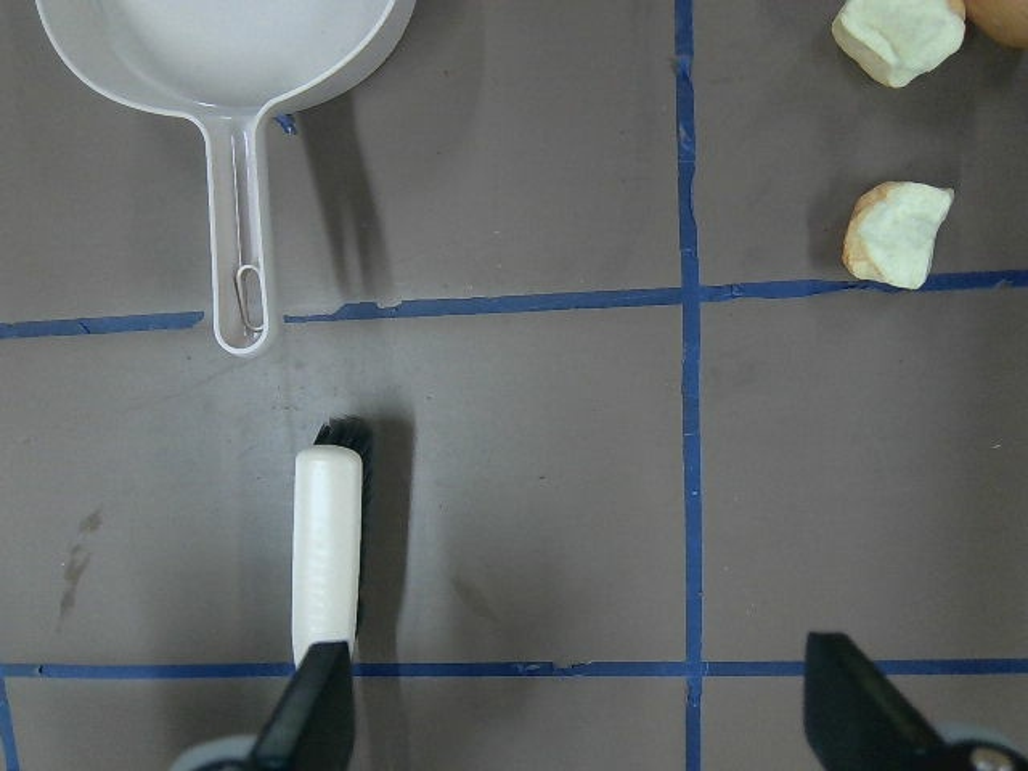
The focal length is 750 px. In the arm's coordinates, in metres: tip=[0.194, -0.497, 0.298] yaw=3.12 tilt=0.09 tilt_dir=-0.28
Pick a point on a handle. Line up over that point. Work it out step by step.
Handle: at (236, 164)
Going straight down, the gripper lands at: (580, 434)
Offset right in the image ≈ -0.176 m
Offset up in the image ≈ 0.156 m
Image right, in the arm's axes = (cos(yaw), sin(yaw)) = (cos(3.12), sin(3.12)) = (-1.000, 0.022)
Image up, in the arm's axes = (-sin(yaw), cos(yaw)) = (-0.022, -1.000)
Move = offset right × image right + offset up × image up = -0.176 × (-1.000, 0.022) + 0.156 × (-0.022, -1.000) = (0.173, -0.160) m
Target = tip + move = (0.194, -0.497) + (0.173, -0.160) = (0.367, -0.657) m
Distance to move = √(0.173² + (-0.160)²) = 0.236 m
Lined up to begin with (within 0.02 m)? 0.236 ≥ 0.02, so no
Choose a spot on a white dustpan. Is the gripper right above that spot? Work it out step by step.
White dustpan: at (222, 65)
Going straight down, the gripper lands at: (580, 434)
Offset right in the image ≈ -0.209 m
Offset up in the image ≈ 0.228 m
Image right, in the arm's axes = (cos(yaw), sin(yaw)) = (cos(3.12), sin(3.12)) = (-1.000, 0.022)
Image up, in the arm's axes = (-sin(yaw), cos(yaw)) = (-0.022, -1.000)
Move = offset right × image right + offset up × image up = -0.209 × (-1.000, 0.022) + 0.228 × (-0.022, -1.000) = (0.204, -0.233) m
Target = tip + move = (0.194, -0.497) + (0.204, -0.233) = (0.398, -0.730) m
Distance to move = √(0.204² + (-0.233)²) = 0.310 m
Lined up (within 0.02 m)? 0.310 ≥ 0.02, so no
